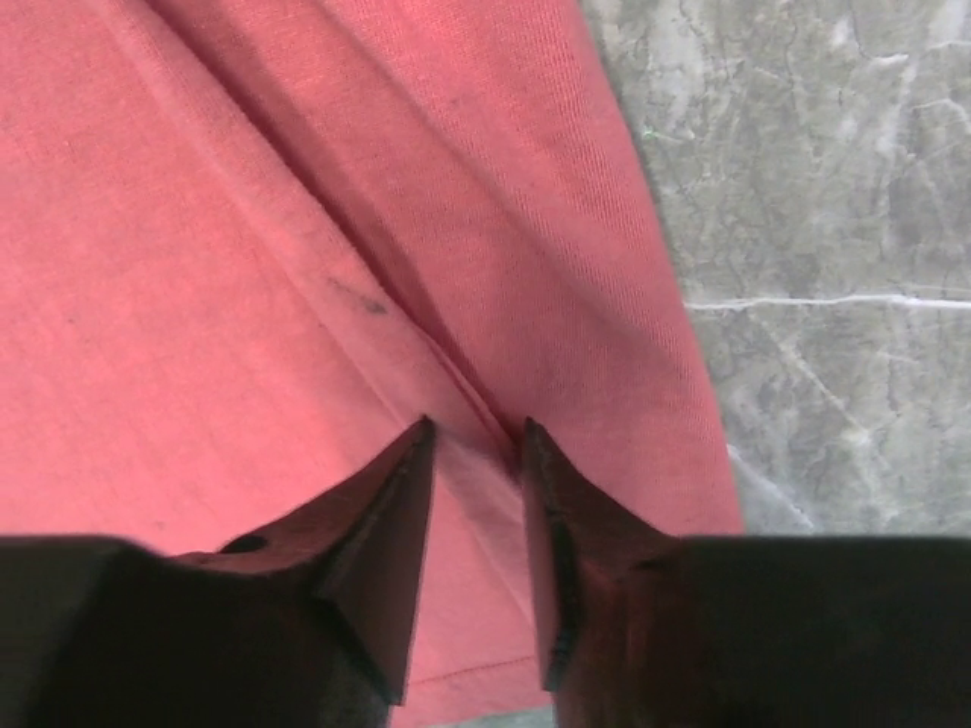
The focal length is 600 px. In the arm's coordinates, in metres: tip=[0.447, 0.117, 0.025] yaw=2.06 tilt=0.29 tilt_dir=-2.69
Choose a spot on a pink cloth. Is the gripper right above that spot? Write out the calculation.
Pink cloth: at (301, 226)
Spot straight below the gripper: (475, 433)
Offset right in the picture ~ -0.033 m
Offset up in the picture ~ 0.056 m
Picture right, in the arm's axes = (cos(yaw), sin(yaw)) = (cos(2.06), sin(2.06)) = (-0.470, 0.883)
Picture up, in the arm's axes = (-sin(yaw), cos(yaw)) = (-0.883, -0.470)
Move = offset right * picture right + offset up * picture up = -0.033 * (-0.470, 0.883) + 0.056 * (-0.883, -0.470) = (-0.034, -0.055) m
New position = tip + move = (0.447, 0.117) + (-0.034, -0.055) = (0.413, 0.062) m
Length of the move = sqrt((-0.034)**2 + (-0.055)**2) = 0.065 m
Lined up (within 0.02 m)? 0.065 >= 0.02, so no
